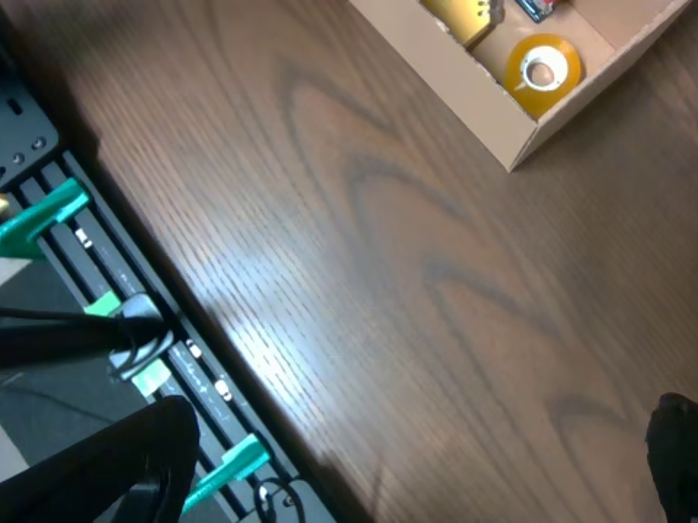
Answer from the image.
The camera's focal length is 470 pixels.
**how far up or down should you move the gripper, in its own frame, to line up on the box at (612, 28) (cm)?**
Up by 8.4 cm.

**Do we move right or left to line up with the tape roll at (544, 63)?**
Right.

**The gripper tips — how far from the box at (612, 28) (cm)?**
Approx. 38.3 cm.

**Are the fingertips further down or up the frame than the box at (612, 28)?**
Down.

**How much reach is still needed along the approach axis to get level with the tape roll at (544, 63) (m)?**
Approx. 0.318 m.

